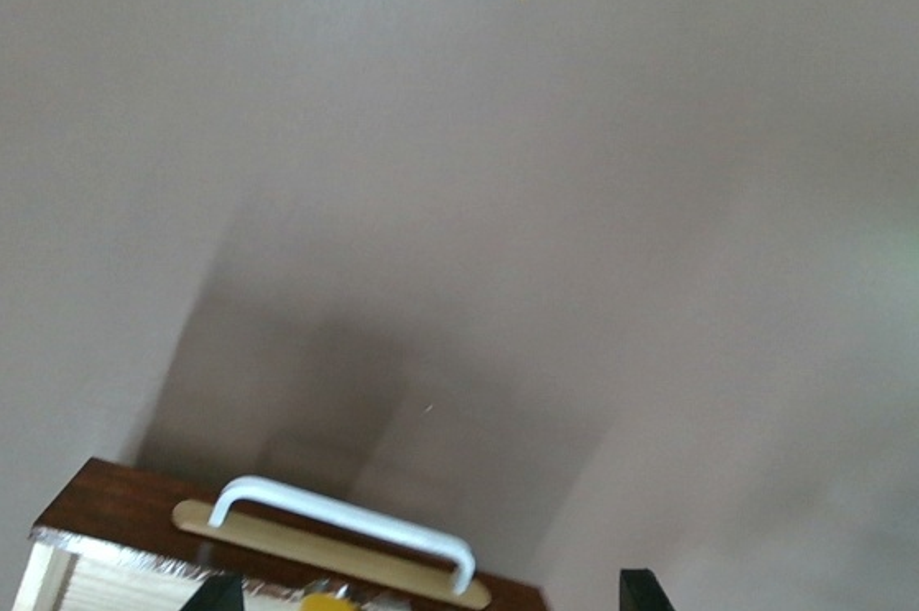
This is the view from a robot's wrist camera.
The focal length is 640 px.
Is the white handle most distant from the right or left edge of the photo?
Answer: right
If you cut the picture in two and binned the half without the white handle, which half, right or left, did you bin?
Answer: right
